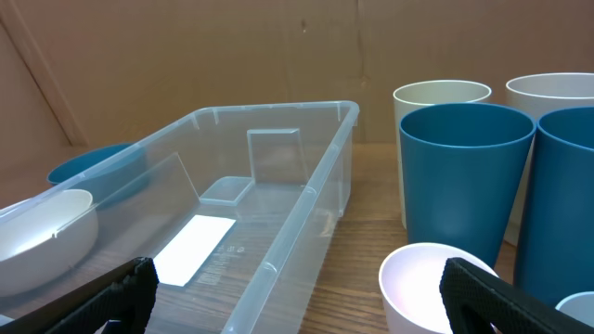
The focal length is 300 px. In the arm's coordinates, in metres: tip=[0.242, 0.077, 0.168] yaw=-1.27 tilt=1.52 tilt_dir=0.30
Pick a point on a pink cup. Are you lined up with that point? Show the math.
Pink cup: pixel (411, 269)
Spot straight below the gripper: below the picture
Offset right in the picture ≈ 0.075 m
Offset up in the picture ≈ 0.100 m
Picture right, in the arm's axes = (cos(yaw), sin(yaw)) = (cos(-1.27), sin(-1.27)) = (0.296, -0.955)
Picture up, in the arm's axes = (-sin(yaw), cos(yaw)) = (0.955, 0.296)
Move = offset right × picture right + offset up × picture up = 0.075 × (0.296, -0.955) + 0.100 × (0.955, 0.296) = (0.118, -0.042) m
Goal = tip + move = (0.242, 0.077) + (0.118, -0.042) = (0.360, 0.035) m
Distance to move = √(0.118² + (-0.042)²) = 0.125 m
Lined up (within 0.02 m)? 0.125 ≥ 0.02, so no
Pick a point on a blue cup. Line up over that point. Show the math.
Blue cup: pixel (465, 139)
Spot straight below the gripper: below the picture
Offset right in the picture ≈ 0.147 m
Offset up in the picture ≈ 0.181 m
Picture right, in the arm's axes = (cos(yaw), sin(yaw)) = (cos(-1.27), sin(-1.27)) = (0.296, -0.955)
Picture up, in the arm's axes = (-sin(yaw), cos(yaw)) = (0.955, 0.296)
Move = offset right × picture right + offset up × picture up = 0.147 × (0.296, -0.955) + 0.181 × (0.955, 0.296) = (0.216, -0.087) m
Goal = tip + move = (0.242, 0.077) + (0.216, -0.087) = (0.458, -0.010) m
Distance to move = √(0.216² + (-0.087)²) = 0.233 m
Lined up before the move (within 0.02 m)? 0.233 ≥ 0.02, so no
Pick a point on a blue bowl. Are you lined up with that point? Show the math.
Blue bowl: pixel (109, 185)
Spot straight below the gripper: below the picture
Offset right in the picture ≈ -0.230 m
Offset up in the picture ≈ 0.233 m
Picture right, in the arm's axes = (cos(yaw), sin(yaw)) = (cos(-1.27), sin(-1.27)) = (0.296, -0.955)
Picture up, in the arm's axes = (-sin(yaw), cos(yaw)) = (0.955, 0.296)
Move = offset right × picture right + offset up × picture up = -0.230 × (0.296, -0.955) + 0.233 × (0.955, 0.296) = (0.154, 0.289) m
Goal = tip + move = (0.242, 0.077) + (0.154, 0.289) = (0.396, 0.366) m
Distance to move = √(0.154² + 0.289²) = 0.327 m
Lined up (within 0.02 m)? 0.327 ≥ 0.02, so no
